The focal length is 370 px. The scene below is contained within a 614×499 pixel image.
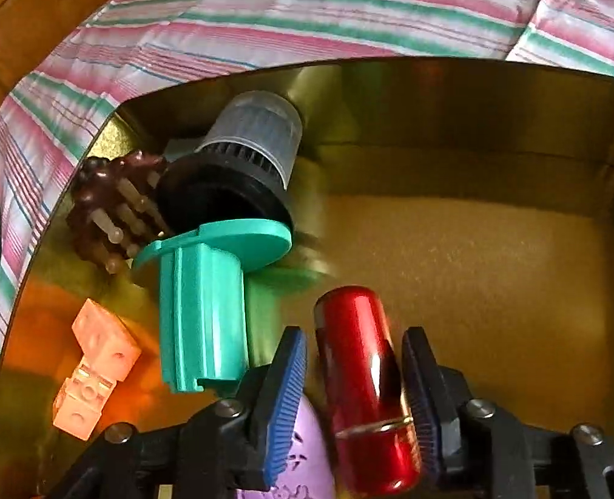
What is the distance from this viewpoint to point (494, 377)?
0.12 metres

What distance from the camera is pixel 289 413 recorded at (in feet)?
0.29

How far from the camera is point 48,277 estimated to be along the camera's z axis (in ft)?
0.55

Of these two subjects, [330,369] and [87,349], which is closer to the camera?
[330,369]

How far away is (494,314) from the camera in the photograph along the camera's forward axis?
4.90 inches

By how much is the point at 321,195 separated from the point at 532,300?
10.3 cm

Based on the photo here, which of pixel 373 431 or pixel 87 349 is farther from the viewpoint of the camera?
pixel 87 349

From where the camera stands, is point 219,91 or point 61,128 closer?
point 219,91

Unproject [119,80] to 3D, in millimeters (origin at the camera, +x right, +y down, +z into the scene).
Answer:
(-190, -161, 307)

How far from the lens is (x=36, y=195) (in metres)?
0.29

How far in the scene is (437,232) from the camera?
14.6 centimetres

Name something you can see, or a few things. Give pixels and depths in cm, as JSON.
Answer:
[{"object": "red metallic cylinder", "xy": [368, 391], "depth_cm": 10.4}]

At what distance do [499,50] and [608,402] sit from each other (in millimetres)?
196

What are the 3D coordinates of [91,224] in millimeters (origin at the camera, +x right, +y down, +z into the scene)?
(-95, -10, 145)

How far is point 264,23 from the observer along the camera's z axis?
10.56 inches

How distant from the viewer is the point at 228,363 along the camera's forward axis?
0.12m

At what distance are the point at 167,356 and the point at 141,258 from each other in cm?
4.6

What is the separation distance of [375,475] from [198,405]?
0.278 ft
